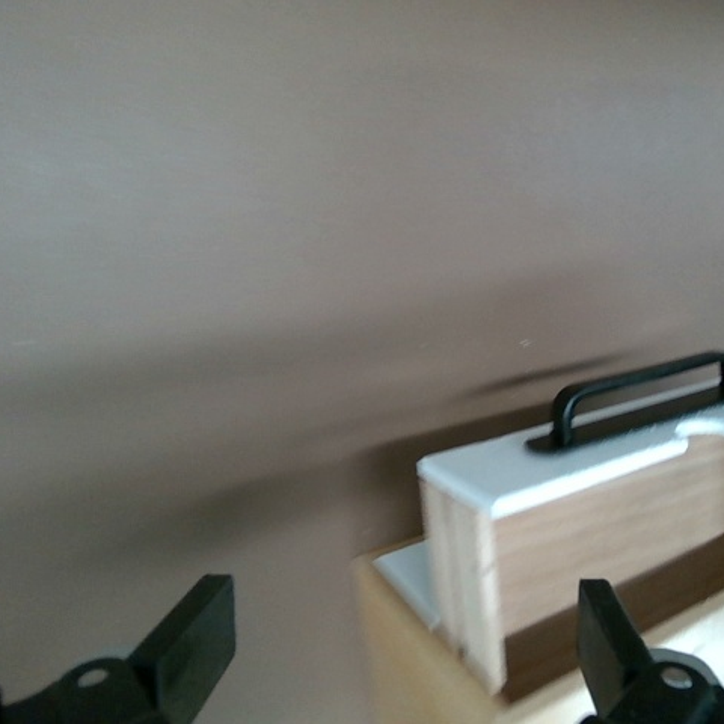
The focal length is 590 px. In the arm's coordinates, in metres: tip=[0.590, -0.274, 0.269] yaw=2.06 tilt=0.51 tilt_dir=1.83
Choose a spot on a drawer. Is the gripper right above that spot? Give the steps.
Drawer: at (637, 496)
Spot straight below the gripper: (237, 393)
Gap right in the picture ≈ 0.270 m
Gap up in the picture ≈ -0.096 m
Picture right, in the arm's axes = (cos(yaw), sin(yaw)) = (cos(2.06), sin(2.06)) = (-0.470, 0.883)
Picture up, in the arm's axes = (-sin(yaw), cos(yaw)) = (-0.883, -0.470)
Move = gap right · picture right + gap up · picture up = 0.270 · (-0.470, 0.883) + (-0.096) · (-0.883, -0.470) = (-0.042, 0.284) m
Goal = tip + move = (0.590, -0.274) + (-0.042, 0.284) = (0.548, 0.010) m
Distance to move = √((-0.042)² + 0.284²) = 0.287 m
Lined up (within 0.02 m)? 0.287 ≥ 0.02, so no
